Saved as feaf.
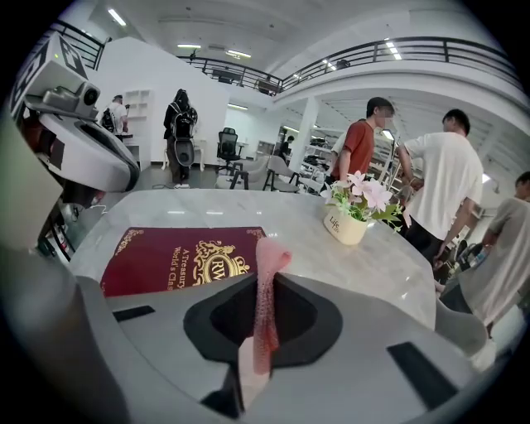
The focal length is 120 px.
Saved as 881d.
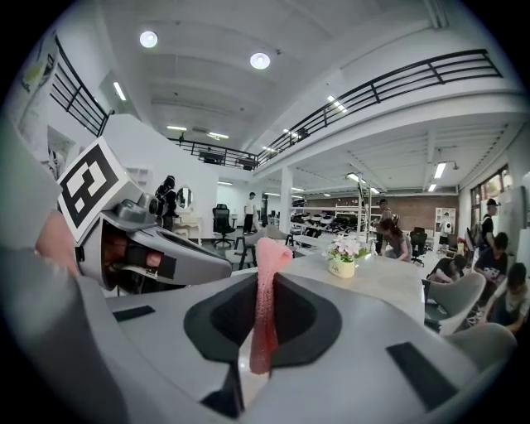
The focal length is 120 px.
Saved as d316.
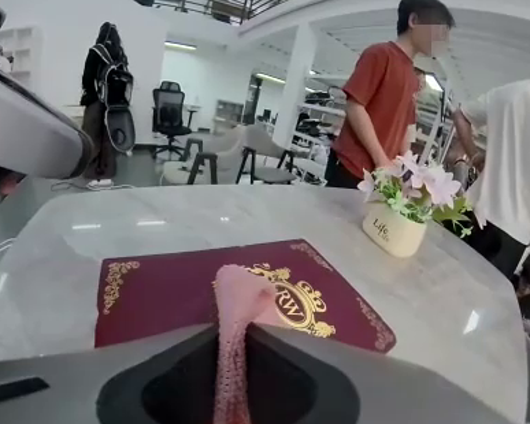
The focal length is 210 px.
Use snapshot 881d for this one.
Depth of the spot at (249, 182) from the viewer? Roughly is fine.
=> about 544 cm
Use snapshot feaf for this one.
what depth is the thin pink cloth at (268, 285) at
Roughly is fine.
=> about 9 cm
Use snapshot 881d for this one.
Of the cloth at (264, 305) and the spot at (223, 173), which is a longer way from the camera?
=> the spot at (223, 173)
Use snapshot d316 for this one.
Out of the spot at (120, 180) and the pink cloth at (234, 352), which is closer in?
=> the pink cloth at (234, 352)
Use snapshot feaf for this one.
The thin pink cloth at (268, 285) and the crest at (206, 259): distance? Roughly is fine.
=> about 9 cm
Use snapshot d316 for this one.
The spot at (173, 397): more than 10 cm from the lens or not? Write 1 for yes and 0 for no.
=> 0
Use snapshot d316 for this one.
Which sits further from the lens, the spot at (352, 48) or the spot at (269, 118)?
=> the spot at (269, 118)
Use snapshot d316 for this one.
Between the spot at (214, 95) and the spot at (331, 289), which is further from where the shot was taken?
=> the spot at (214, 95)
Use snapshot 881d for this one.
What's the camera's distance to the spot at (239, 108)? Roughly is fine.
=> about 392 cm
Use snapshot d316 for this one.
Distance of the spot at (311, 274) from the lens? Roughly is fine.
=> about 20 cm
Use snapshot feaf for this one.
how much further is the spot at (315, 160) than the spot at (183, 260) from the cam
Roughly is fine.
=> about 246 cm
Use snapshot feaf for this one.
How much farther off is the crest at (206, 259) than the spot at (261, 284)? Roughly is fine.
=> about 5 cm
